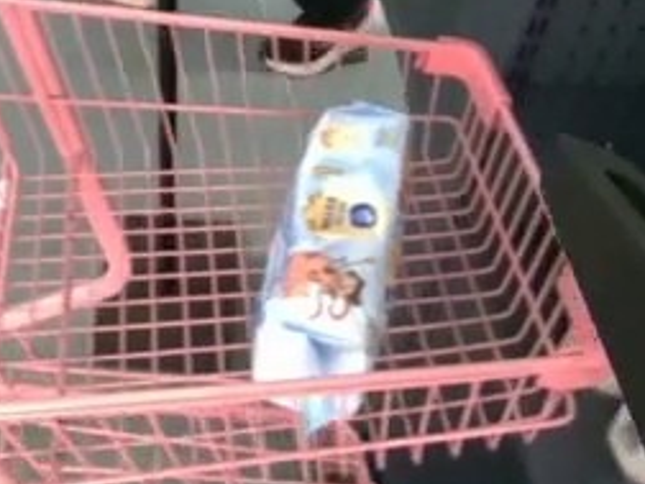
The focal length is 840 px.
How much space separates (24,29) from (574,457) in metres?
0.559

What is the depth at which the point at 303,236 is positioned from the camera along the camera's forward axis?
1.916 ft

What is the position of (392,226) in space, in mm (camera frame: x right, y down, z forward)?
(44, -11, 596)

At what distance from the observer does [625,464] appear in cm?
70.6

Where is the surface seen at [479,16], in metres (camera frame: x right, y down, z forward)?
(0.130, -0.193, 0.750)

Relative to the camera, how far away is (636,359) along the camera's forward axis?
0.373ft

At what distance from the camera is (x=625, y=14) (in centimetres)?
70.1

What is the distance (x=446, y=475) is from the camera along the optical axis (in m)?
1.119

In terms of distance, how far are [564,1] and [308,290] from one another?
0.317m

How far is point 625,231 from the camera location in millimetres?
114

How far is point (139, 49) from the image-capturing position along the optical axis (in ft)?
5.606

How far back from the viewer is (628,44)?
2.387 feet

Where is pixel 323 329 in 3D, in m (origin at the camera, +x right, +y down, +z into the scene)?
(-0.002, 0.054, 0.537)

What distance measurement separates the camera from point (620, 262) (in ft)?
0.382
